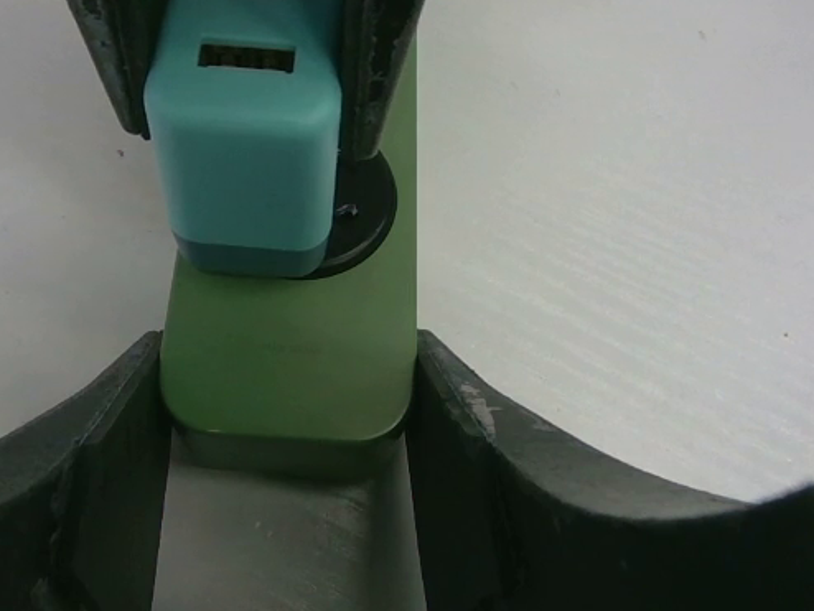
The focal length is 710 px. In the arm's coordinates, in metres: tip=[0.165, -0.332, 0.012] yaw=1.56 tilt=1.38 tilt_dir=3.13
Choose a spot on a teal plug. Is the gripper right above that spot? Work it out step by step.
Teal plug: pixel (244, 97)
Spot straight below the gripper: (292, 346)
Offset right in the image: about -0.005 m
Offset up in the image: about 0.005 m
Image right, in the arm's axes = (cos(yaw), sin(yaw)) = (cos(1.56), sin(1.56)) = (0.011, 1.000)
Image up, in the arm's axes = (-sin(yaw), cos(yaw)) = (-1.000, 0.011)
Move = offset right * image right + offset up * image up = -0.005 * (0.011, 1.000) + 0.005 * (-1.000, 0.011) = (-0.005, -0.005) m
New position = tip + move = (0.165, -0.332) + (-0.005, -0.005) = (0.160, -0.337) m
Distance to move = sqrt((-0.005)^2 + (-0.005)^2) = 0.007 m
Lined up (within 0.02 m)? 0.007 < 0.02, so yes
